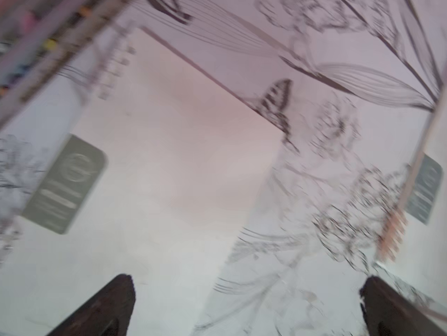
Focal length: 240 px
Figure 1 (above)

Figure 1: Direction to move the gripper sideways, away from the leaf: left.
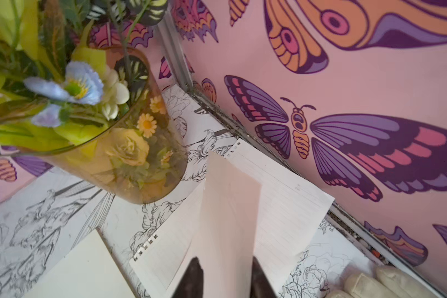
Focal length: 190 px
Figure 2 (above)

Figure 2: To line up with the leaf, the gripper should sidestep left.
